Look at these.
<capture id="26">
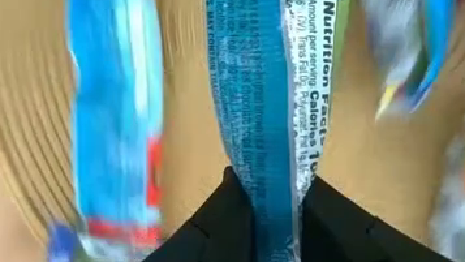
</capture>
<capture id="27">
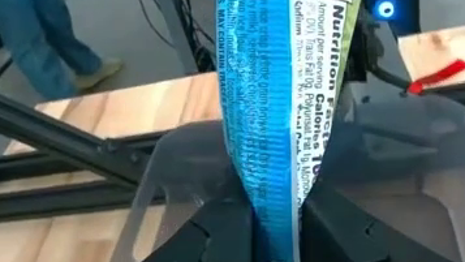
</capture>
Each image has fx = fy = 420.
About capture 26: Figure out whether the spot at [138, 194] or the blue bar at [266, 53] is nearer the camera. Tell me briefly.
I'd say the blue bar at [266, 53].

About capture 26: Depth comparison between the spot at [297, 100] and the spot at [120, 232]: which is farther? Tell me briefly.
The spot at [120, 232] is farther.

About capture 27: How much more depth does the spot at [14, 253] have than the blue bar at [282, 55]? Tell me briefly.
It's 284 mm farther away.

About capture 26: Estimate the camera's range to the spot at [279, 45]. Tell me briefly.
78 mm, roughly.

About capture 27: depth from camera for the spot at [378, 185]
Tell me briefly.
302 mm or so.

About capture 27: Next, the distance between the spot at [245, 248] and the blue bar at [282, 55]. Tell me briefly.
Estimated: 36 mm.

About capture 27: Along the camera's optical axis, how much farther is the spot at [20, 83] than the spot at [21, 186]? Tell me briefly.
2233 mm, approximately.

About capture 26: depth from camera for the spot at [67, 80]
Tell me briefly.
Roughly 189 mm from the viewpoint.

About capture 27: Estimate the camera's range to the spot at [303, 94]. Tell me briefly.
82 mm, roughly.

